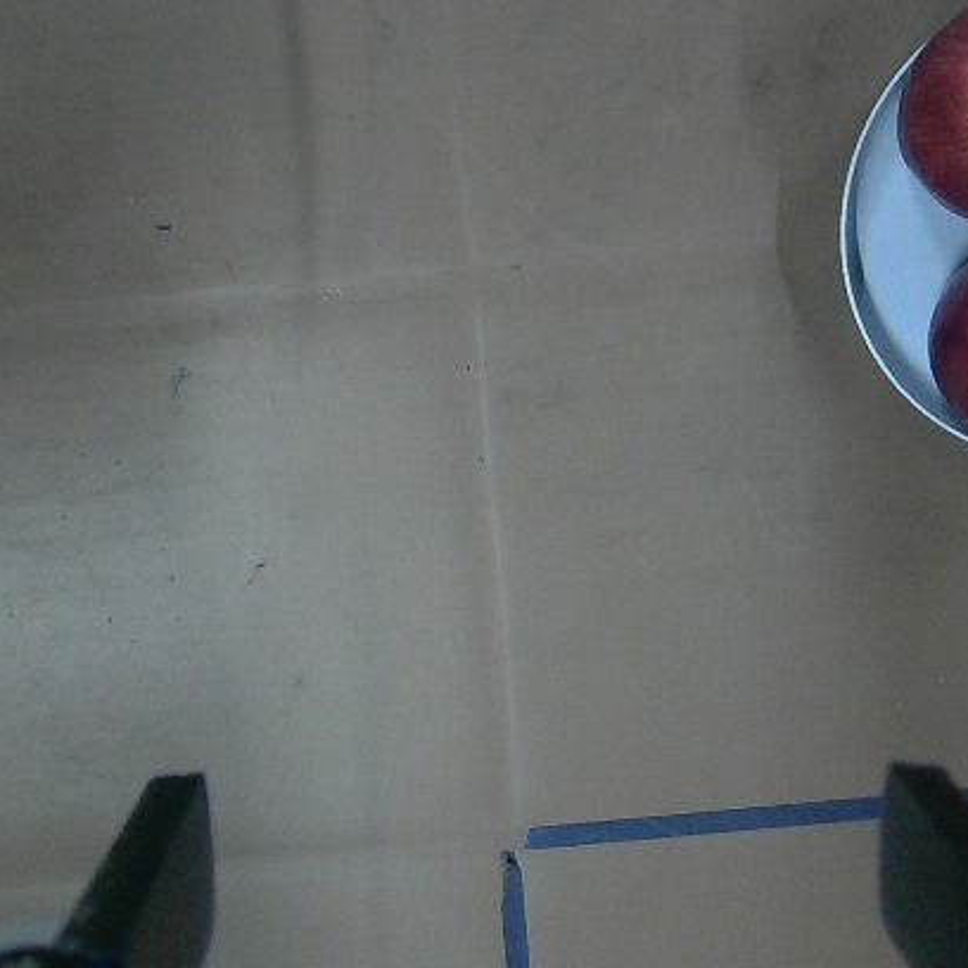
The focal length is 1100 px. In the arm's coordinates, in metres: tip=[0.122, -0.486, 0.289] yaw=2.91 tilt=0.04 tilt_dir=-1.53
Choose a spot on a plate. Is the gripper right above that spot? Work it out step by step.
Plate: pixel (905, 243)
Where the gripper would land: (497, 499)
Offset right in the image ≈ 0.161 m
Offset up in the image ≈ 0.101 m
Image right, in the arm's axes = (cos(yaw), sin(yaw)) = (cos(2.91), sin(2.91)) = (-0.973, 0.230)
Image up, in the arm's axes = (-sin(yaw), cos(yaw)) = (-0.230, -0.973)
Move = offset right * image right + offset up * image up = 0.161 * (-0.973, 0.230) + 0.101 * (-0.230, -0.973) = (-0.180, -0.061) m
Goal = tip + move = (0.122, -0.486) + (-0.180, -0.061) = (-0.058, -0.547) m
Length of the move = sqrt((-0.180)^2 + (-0.061)^2) = 0.190 m
Lined up (within 0.02 m)? 0.190 >= 0.02, so no
